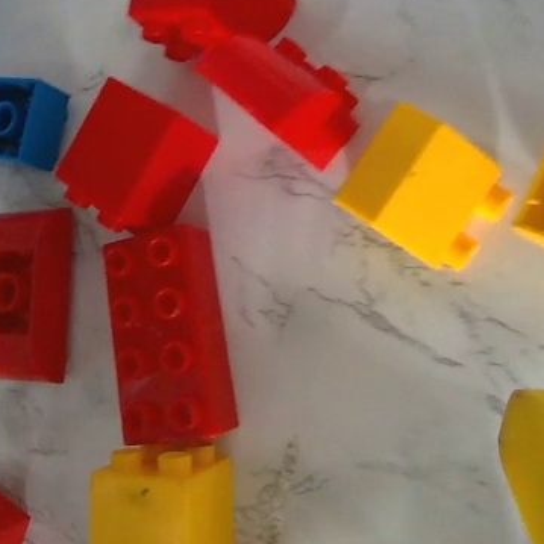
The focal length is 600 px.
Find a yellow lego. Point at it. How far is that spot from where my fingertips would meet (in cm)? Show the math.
Where the fingertips would meet: at (208, 418), depth ≈ 9.3 cm
Yellow lego: at (422, 179), depth ≈ 15.0 cm
Forward = object depth − fingertip depth = 15.0 − 9.3 = 5.7 cm
Right of the fingertips ≈ 5.4 cm
Down from the fingertips ≈ -3.8 cm
Distance = √(forward² + right² + down²) = √(5.7² + 5.4² + (-3.8)²) = 8.7 cm
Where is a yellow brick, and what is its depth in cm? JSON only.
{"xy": [155, 497], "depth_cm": 16.0}
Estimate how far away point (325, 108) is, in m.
0.16
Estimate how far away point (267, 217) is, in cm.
19.6
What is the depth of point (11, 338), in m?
0.20
